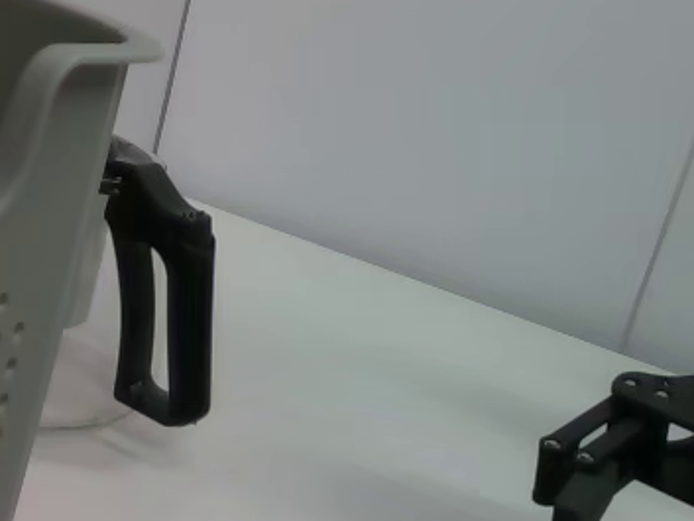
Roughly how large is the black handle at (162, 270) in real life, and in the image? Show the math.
Real span ≈ 11.1 cm
Endpoints: (156, 161), (171, 424)
Span in the image = √((171 - 156)² + (424 - 161)²) = 263 px
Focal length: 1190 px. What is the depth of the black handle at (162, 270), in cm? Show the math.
Depth = focal length × real span / span in the image = 1190 × 11.1 / 263 = 50.2 cm
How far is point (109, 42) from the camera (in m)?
0.327
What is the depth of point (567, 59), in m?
0.848
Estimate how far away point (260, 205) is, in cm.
93.0
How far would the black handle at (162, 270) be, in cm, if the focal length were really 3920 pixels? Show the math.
Depth = focal length × real span / span in the image = 3920 × 11.1 / 263 = 165.4 cm
